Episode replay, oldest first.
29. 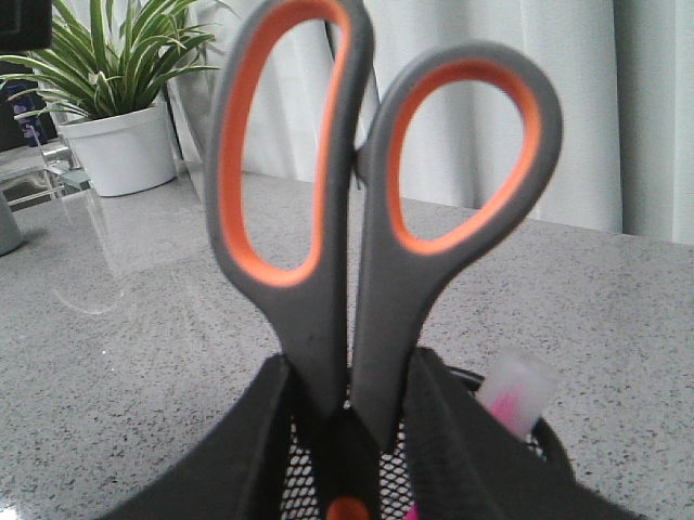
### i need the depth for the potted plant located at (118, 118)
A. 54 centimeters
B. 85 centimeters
B

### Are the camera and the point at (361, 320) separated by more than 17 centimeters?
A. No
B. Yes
A

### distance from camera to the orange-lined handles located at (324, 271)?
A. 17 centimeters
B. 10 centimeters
B

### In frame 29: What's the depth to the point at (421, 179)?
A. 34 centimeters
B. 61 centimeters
B

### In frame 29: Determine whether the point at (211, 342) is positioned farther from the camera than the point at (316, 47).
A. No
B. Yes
A

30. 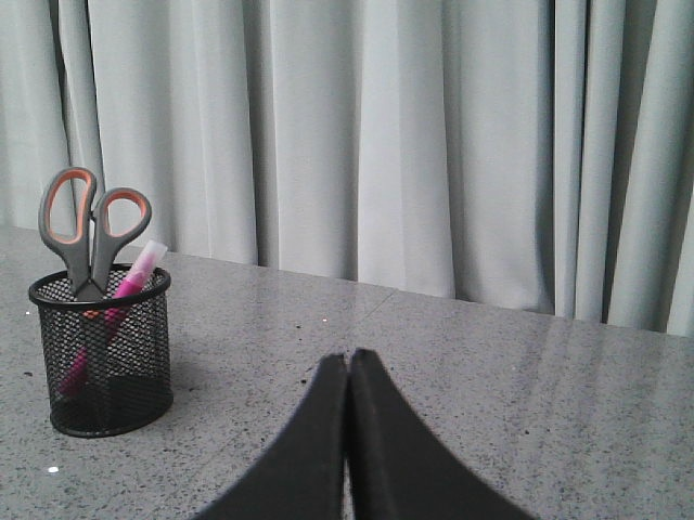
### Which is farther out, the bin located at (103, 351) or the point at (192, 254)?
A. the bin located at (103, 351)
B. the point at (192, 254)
B

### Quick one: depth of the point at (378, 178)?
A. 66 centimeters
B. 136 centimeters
A

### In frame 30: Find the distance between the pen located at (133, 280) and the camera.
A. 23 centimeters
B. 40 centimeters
B

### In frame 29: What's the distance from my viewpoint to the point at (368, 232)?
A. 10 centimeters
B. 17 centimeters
A

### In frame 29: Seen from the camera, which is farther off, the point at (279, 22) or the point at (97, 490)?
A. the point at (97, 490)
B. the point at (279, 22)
A

